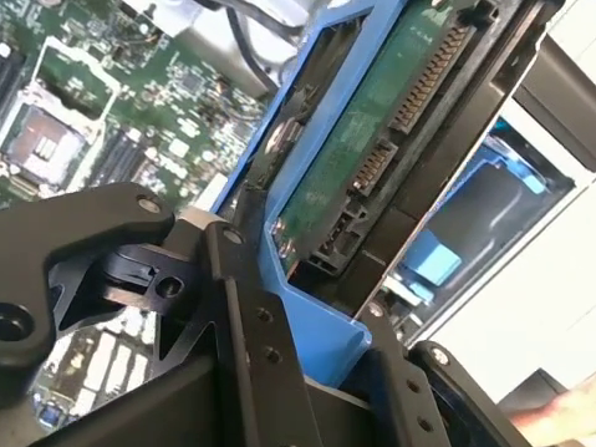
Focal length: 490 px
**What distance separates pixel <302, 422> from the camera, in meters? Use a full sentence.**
The camera is separated from pixel <302, 422> by 0.068 m.

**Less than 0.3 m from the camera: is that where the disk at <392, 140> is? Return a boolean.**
True

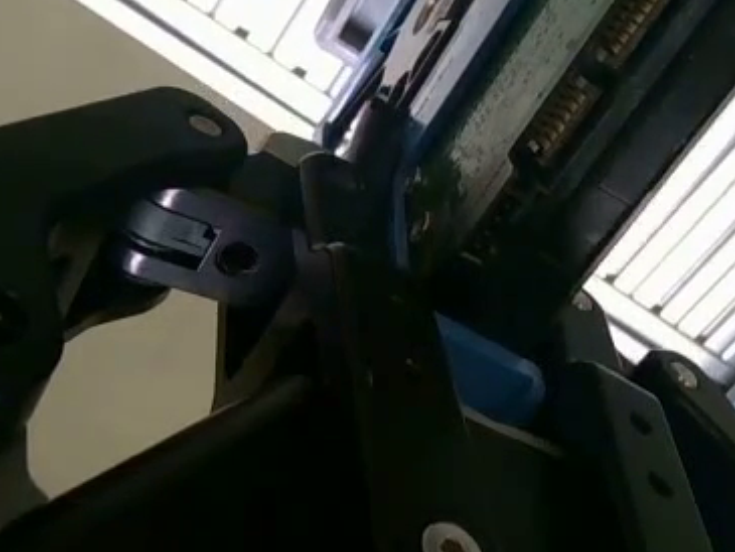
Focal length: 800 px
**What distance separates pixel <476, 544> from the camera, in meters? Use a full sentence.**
The camera is separated from pixel <476, 544> by 0.067 m.

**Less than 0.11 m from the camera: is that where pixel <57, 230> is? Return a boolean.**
True

